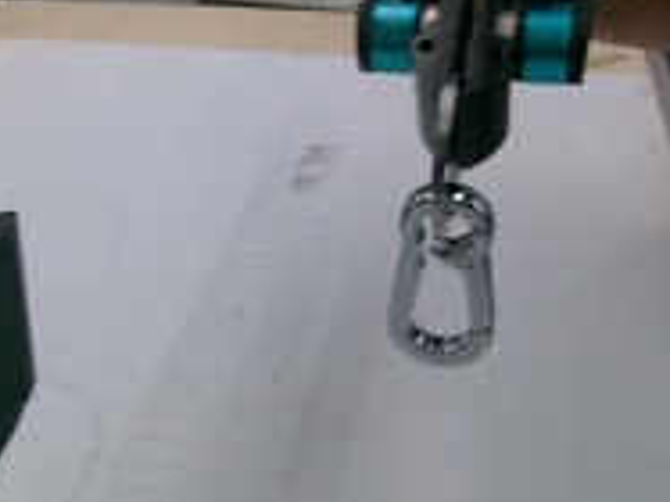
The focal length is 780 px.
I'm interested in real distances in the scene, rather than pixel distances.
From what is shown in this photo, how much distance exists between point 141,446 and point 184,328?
0.067 metres

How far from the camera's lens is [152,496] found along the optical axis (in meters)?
0.303

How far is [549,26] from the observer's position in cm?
16.4

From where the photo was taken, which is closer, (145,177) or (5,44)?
(145,177)

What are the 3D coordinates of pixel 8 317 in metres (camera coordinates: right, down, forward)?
(-0.036, 0.007, 0.083)

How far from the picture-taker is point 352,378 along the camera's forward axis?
13.65 inches

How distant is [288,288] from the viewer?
15.34 inches

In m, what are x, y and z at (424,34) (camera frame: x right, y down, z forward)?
(0.019, -0.048, 0.170)

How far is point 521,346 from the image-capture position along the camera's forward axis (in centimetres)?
36.2

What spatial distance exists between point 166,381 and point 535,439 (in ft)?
0.519

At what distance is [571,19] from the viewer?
16.4 centimetres

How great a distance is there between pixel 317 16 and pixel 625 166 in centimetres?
31.8

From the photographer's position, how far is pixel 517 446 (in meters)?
0.321

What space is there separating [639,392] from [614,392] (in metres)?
0.011

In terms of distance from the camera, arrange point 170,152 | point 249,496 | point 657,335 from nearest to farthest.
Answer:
1. point 249,496
2. point 657,335
3. point 170,152

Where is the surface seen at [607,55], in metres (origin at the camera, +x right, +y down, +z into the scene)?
(0.198, -0.144, 0.575)

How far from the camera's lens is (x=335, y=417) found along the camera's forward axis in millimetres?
331

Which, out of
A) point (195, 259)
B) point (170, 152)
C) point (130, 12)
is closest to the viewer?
point (195, 259)

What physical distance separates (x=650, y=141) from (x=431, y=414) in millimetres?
256

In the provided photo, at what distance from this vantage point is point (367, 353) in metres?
0.359

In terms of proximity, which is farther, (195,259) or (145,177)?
(145,177)

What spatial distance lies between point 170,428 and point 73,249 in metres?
0.135

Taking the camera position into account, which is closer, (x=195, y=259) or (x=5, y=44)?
(x=195, y=259)
